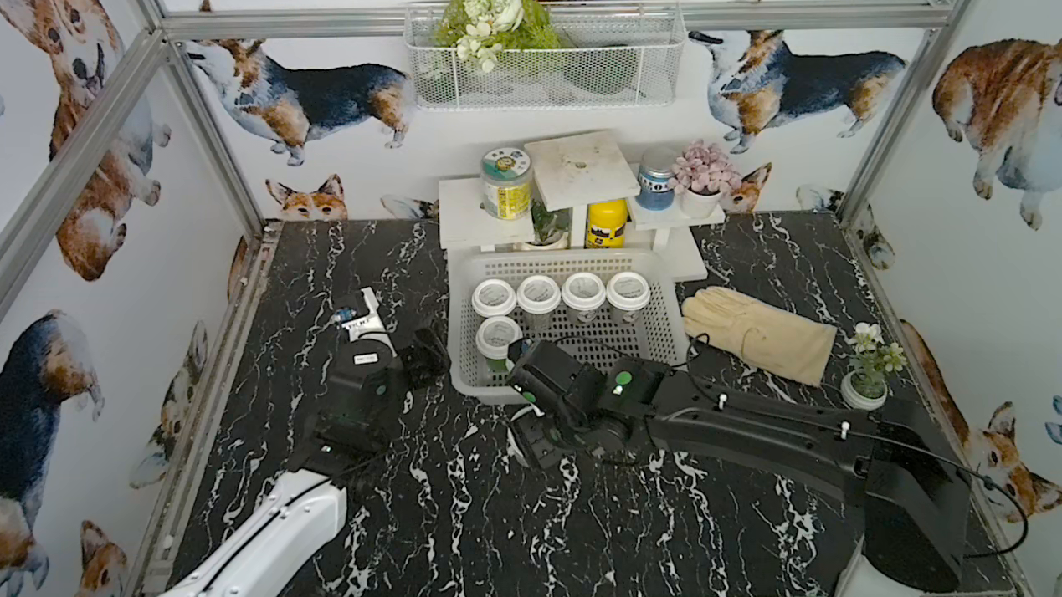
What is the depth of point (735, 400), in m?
0.537
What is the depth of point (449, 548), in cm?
84.4
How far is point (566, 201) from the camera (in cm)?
96.1
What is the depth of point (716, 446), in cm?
53.9
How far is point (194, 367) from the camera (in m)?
1.055
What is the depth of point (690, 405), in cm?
55.0
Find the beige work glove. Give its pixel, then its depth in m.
(743, 322), 1.077 m
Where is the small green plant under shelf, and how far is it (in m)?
(548, 225), 1.124 m
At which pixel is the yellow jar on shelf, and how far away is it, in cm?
(607, 223), 109.9 cm
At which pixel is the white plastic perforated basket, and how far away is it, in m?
(661, 332), 0.987 m
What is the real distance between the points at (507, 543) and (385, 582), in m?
0.167
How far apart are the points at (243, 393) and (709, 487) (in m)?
0.735
